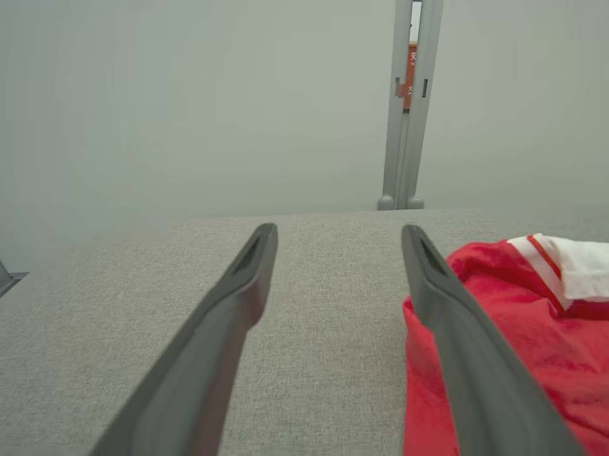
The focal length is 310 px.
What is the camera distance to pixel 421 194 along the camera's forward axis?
0.709m

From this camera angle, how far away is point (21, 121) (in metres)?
0.630

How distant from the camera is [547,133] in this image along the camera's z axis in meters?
0.621

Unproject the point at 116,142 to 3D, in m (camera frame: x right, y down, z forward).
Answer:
(-0.387, -0.177, 0.656)

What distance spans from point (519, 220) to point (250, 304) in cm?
41.4

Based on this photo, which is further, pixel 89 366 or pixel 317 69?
pixel 317 69

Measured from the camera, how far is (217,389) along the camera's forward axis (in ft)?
0.214

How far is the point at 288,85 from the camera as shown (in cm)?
59.6

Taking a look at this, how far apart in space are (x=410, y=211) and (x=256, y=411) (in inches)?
12.22

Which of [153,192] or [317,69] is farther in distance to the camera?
[153,192]

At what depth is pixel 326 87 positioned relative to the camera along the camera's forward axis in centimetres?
59.8

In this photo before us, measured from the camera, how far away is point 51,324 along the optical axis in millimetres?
281

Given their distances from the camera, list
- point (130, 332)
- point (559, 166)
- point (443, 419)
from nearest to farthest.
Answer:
point (443, 419) < point (130, 332) < point (559, 166)

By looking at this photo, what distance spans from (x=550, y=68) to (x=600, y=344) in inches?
25.23

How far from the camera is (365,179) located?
70.0cm

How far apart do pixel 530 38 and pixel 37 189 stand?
1.068 metres

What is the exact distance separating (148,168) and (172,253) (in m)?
0.410

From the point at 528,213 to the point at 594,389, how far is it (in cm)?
31.8

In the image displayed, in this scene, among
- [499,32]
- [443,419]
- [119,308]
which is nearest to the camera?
[443,419]

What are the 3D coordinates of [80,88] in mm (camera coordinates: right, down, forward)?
(-425, -266, 600)

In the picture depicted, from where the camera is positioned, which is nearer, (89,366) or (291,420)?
(291,420)

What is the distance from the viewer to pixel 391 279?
28.5 centimetres

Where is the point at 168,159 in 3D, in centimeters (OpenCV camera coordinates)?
(-28.8, -14.6, 67.6)
